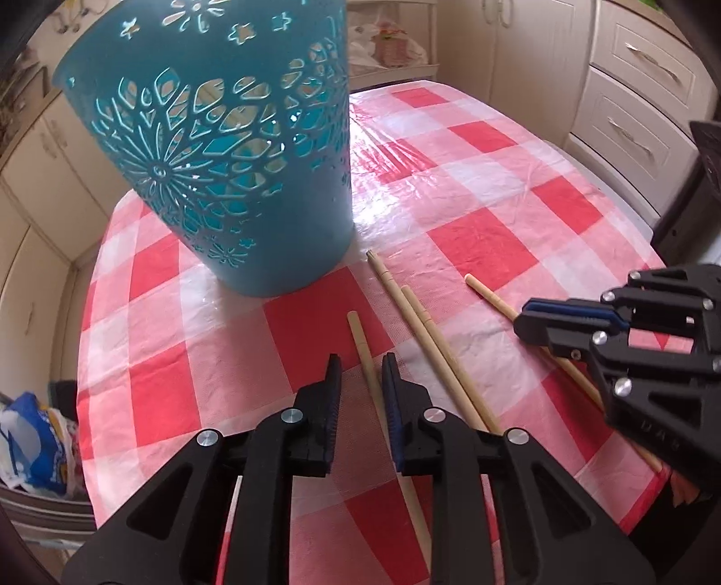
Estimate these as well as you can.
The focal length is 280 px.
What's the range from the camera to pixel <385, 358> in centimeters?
approx. 11.9 cm
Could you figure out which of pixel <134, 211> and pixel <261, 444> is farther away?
pixel <134, 211>
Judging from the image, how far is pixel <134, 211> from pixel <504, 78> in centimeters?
approx. 98.7 cm
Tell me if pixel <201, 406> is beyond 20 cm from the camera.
no
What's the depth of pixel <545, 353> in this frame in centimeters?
approx. 12.2 cm
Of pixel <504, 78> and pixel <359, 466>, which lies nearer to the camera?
pixel <359, 466>
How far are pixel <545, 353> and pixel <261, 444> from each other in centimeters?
approx. 14.0 cm
